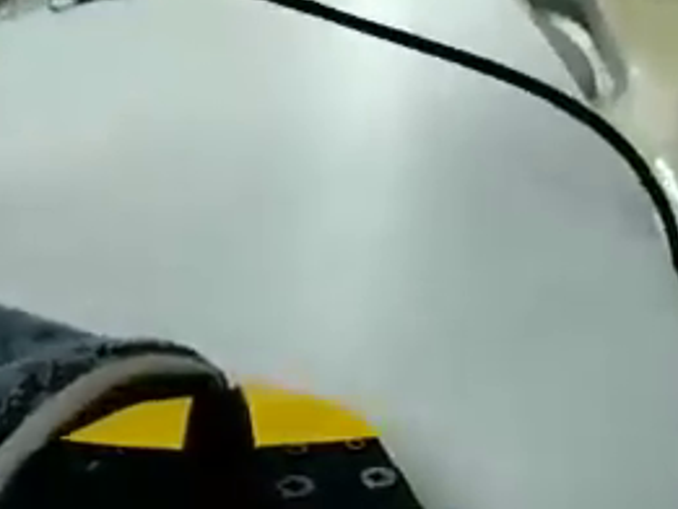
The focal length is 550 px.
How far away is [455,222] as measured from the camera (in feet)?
0.59

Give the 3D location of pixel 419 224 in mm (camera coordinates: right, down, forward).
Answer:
(27, -9, 182)

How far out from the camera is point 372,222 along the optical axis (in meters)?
0.19

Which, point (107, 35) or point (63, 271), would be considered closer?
point (63, 271)

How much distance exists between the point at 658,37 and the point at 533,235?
110.20 inches

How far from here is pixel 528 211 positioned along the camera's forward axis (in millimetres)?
178

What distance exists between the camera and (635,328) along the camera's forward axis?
13.0cm

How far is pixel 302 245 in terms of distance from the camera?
18.4cm

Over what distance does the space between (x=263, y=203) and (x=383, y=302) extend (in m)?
0.07

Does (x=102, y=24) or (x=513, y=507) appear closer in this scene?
(x=513, y=507)

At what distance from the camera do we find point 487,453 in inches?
4.45

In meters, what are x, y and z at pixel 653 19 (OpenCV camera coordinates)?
(1.785, -1.112, 2.457)

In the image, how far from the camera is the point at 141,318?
0.536ft

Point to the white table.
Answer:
(326, 224)

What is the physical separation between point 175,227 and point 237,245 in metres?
0.03

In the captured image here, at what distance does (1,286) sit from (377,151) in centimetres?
16.1

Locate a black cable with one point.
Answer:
[458,58]

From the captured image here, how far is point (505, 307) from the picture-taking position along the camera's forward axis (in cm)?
14.6

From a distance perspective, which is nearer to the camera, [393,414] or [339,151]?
[393,414]
